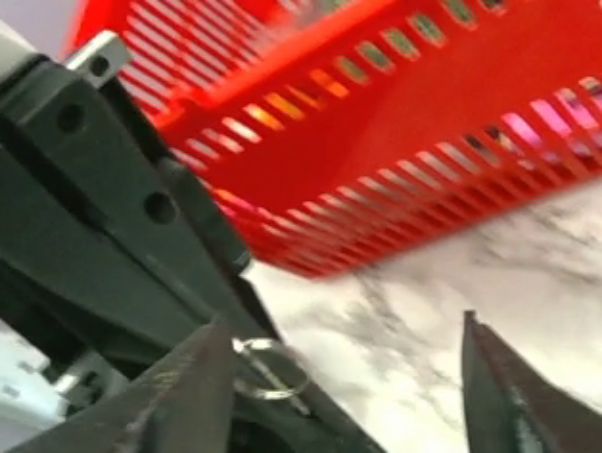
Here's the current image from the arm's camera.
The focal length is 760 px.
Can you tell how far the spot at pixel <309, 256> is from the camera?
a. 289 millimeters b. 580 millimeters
b
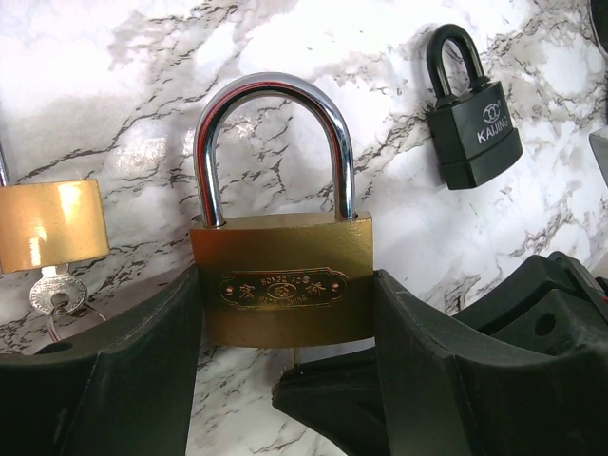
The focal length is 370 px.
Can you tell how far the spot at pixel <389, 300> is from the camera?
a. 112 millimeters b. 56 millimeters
a
